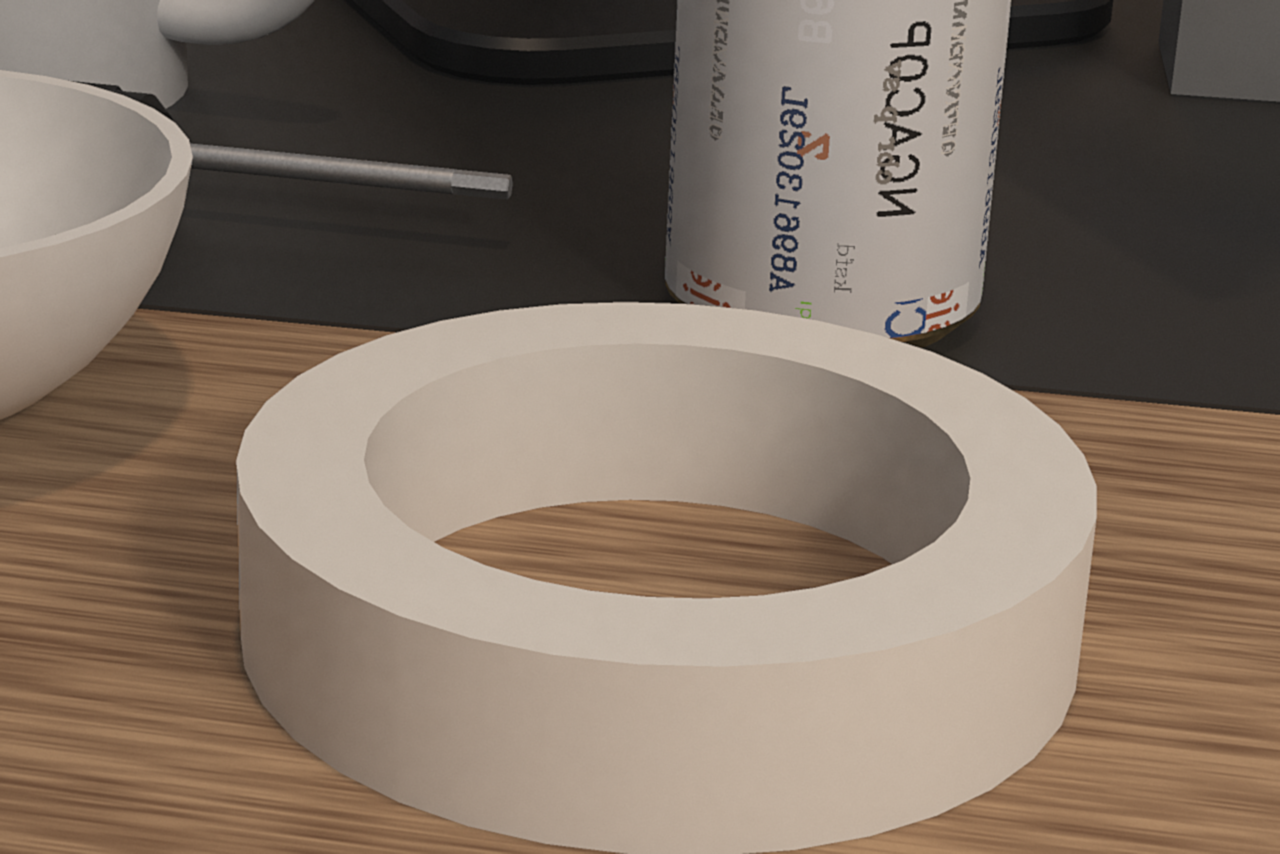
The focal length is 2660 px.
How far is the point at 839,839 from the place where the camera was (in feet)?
0.983

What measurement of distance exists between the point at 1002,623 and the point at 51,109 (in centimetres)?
19.7

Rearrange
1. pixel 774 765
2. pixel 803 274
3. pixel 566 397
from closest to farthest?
pixel 774 765 → pixel 566 397 → pixel 803 274

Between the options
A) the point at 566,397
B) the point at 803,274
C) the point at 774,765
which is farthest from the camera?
the point at 803,274

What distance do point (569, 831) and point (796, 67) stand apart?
5.98 inches

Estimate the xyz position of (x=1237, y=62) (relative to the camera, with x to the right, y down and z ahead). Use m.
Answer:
(0.127, -0.078, 0.567)

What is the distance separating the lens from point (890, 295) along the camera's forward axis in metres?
0.421

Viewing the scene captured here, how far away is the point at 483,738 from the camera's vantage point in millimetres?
294

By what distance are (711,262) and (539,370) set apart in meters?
0.067

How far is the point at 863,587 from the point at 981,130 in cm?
13.6

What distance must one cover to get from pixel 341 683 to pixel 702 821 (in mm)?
44

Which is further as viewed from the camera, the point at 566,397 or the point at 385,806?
the point at 566,397

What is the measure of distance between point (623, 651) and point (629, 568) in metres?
0.071

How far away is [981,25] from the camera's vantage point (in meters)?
0.411

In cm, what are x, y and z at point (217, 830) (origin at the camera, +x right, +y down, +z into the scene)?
(-4.7, 4.5, 29.7)

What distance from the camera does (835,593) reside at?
30.3 cm

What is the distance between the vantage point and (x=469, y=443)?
0.364 metres

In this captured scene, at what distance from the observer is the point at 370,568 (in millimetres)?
304

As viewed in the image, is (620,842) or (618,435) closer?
(620,842)

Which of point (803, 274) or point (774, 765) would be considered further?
point (803, 274)

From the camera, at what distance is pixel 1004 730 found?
310 millimetres

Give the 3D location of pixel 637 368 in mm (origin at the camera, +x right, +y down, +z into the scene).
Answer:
(0, -8, 371)

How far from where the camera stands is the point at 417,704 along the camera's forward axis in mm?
297
